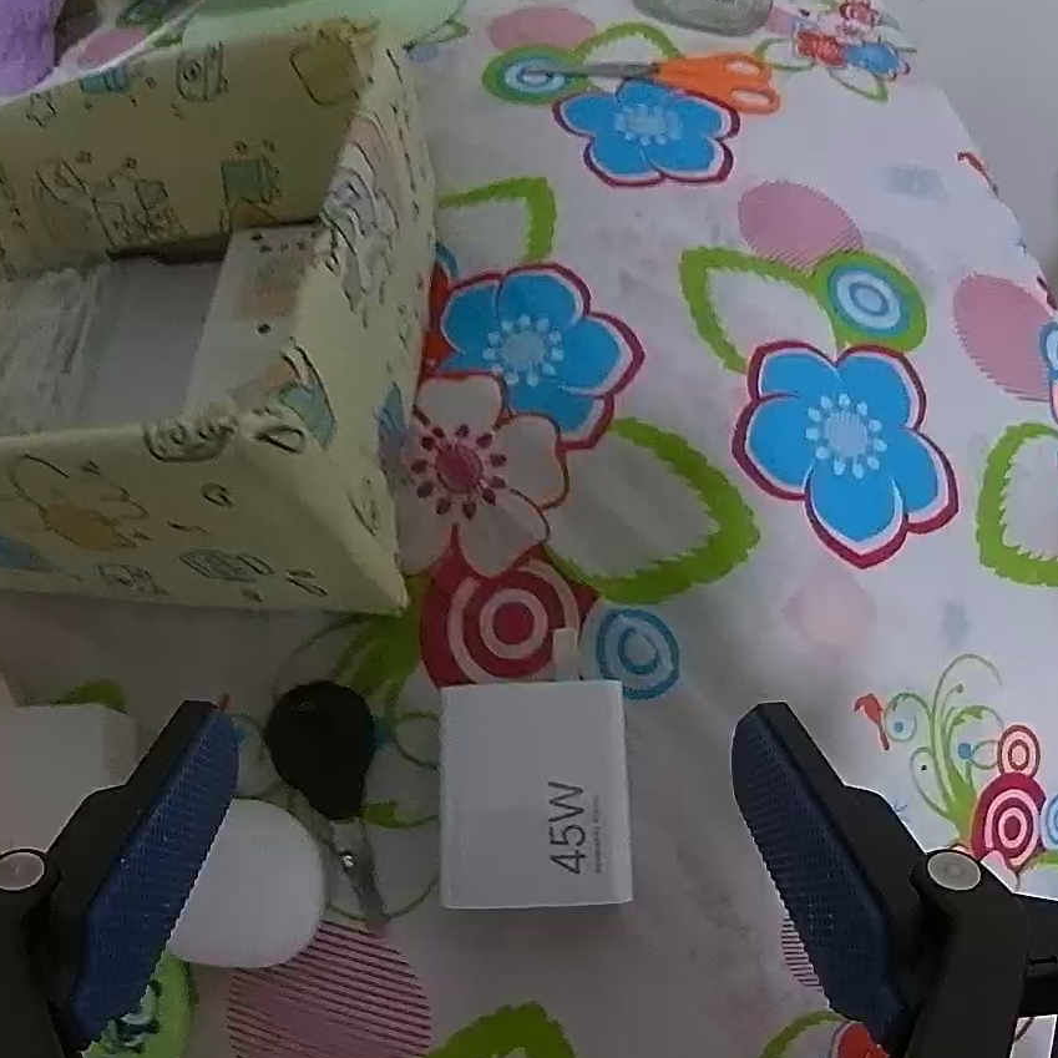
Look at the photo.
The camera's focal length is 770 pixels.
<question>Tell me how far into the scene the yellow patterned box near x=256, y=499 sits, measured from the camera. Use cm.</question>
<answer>About 14.9 cm.</answer>
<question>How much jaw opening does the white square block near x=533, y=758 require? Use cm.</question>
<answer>roughly 4.5 cm</answer>
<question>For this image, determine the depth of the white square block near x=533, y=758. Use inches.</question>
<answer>The white square block near x=533, y=758 sits about 7.1 in away.</answer>
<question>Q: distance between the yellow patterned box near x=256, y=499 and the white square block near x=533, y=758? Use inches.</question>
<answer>They're about 3.6 in apart.</answer>
